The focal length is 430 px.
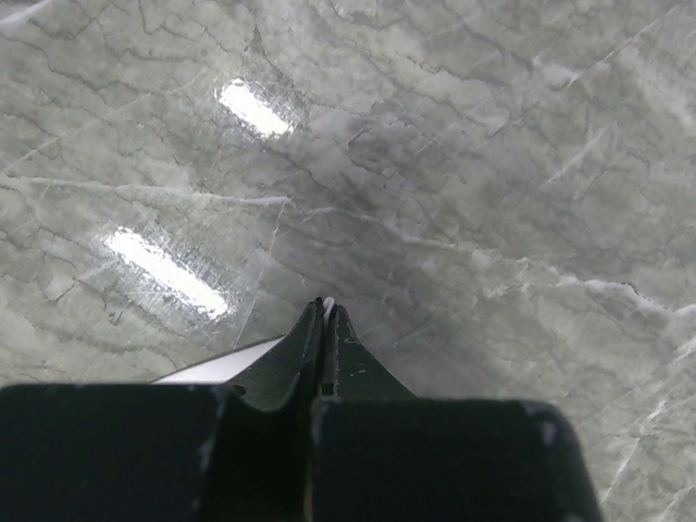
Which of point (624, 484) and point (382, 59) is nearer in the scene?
point (382, 59)

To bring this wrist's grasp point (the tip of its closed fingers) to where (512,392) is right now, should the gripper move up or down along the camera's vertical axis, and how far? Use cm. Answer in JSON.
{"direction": "down", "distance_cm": 3.3}

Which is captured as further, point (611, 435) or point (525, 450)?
point (611, 435)

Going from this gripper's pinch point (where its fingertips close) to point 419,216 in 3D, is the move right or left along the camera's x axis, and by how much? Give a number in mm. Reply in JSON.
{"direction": "right", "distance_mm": 31}

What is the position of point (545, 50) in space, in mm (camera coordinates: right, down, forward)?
(66, -70, 139)

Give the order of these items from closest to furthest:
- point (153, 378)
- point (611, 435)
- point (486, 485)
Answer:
1. point (486, 485)
2. point (153, 378)
3. point (611, 435)

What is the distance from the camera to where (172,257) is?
0.144m

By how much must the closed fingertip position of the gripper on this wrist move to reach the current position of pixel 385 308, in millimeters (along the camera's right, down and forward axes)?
(20, -1, 6)

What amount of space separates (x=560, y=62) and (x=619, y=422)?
0.476 feet

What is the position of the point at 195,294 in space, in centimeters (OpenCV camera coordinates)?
(-5.3, 1.1, 14.8)

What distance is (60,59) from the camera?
0.418 feet

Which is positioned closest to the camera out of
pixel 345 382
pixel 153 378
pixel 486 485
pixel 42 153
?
pixel 486 485

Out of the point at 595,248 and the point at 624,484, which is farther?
the point at 624,484

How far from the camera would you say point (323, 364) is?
0.312ft

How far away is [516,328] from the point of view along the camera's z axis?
0.531 feet

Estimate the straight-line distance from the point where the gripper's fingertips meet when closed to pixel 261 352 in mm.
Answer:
30

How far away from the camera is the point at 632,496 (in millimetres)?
186

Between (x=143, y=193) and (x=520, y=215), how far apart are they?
0.129 metres

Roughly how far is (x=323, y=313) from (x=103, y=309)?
3.08 inches

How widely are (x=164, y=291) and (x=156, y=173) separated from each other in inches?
1.59

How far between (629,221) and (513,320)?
0.182ft

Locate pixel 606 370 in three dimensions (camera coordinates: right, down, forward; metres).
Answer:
(0.105, 0.043, 0.170)

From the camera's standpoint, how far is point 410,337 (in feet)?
0.522

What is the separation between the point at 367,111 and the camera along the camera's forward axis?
5.46 inches

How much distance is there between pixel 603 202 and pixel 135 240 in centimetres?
16.5

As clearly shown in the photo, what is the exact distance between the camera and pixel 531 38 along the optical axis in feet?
0.451

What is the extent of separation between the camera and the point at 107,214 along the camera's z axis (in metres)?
0.139
